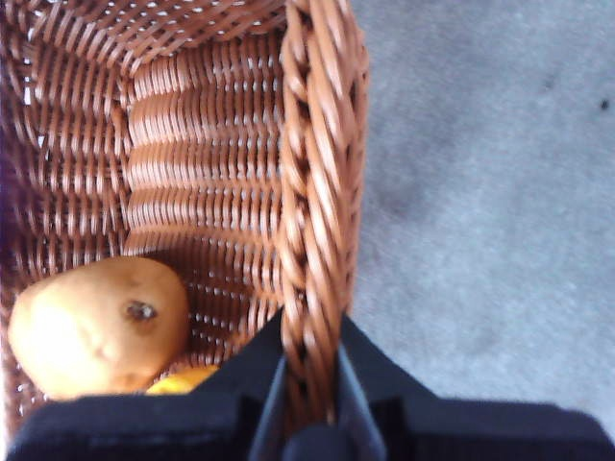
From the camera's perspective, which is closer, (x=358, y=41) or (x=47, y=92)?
(x=358, y=41)

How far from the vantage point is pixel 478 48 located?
213 millimetres

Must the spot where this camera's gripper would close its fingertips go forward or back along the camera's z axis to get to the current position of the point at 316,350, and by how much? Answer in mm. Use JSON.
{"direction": "back", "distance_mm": 34}

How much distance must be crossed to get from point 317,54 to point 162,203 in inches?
5.82

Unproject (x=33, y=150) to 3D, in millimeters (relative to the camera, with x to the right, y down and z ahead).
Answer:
(-141, -39, 217)

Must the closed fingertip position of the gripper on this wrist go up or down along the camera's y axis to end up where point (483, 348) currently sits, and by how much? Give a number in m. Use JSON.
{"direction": "down", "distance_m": 0.030}

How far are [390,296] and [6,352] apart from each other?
0.191 metres

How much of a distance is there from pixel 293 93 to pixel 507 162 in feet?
0.455

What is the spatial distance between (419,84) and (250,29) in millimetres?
91

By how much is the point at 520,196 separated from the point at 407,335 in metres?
0.088

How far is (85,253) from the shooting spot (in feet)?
0.758

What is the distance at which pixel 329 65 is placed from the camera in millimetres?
98

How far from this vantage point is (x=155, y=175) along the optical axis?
0.227m

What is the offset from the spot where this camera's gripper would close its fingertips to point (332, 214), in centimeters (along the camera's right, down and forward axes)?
(0.4, -2.9, -3.5)

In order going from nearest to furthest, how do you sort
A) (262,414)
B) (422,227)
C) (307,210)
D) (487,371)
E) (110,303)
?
1. (262,414)
2. (307,210)
3. (110,303)
4. (487,371)
5. (422,227)

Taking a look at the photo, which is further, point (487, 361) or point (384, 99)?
point (384, 99)

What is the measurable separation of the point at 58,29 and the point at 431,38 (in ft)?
0.614

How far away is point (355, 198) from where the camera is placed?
11.2 centimetres

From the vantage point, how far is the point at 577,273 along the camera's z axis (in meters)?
0.186

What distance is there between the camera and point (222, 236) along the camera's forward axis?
0.199 metres

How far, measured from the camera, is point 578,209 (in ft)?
0.613

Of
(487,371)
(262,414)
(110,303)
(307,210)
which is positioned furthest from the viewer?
(487,371)

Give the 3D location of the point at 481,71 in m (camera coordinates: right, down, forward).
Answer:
(0.081, -0.077, 0.212)

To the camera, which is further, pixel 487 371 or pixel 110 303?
pixel 487 371

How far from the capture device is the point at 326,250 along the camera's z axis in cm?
9.9

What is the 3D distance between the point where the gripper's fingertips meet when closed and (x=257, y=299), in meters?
0.060

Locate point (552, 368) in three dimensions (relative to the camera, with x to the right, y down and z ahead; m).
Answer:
(0.103, 0.061, 0.189)
